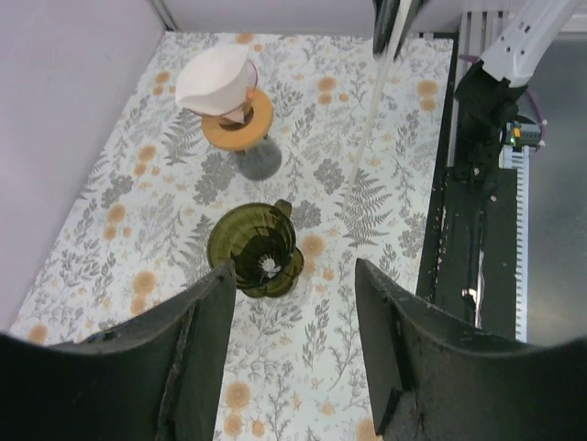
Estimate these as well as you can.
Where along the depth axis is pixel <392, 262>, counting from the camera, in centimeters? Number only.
58.4
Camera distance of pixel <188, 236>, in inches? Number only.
26.6
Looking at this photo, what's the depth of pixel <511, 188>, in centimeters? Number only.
58.9
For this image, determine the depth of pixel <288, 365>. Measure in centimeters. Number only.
55.2
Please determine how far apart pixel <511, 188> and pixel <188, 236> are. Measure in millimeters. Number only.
571
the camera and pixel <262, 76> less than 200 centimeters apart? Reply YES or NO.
YES.
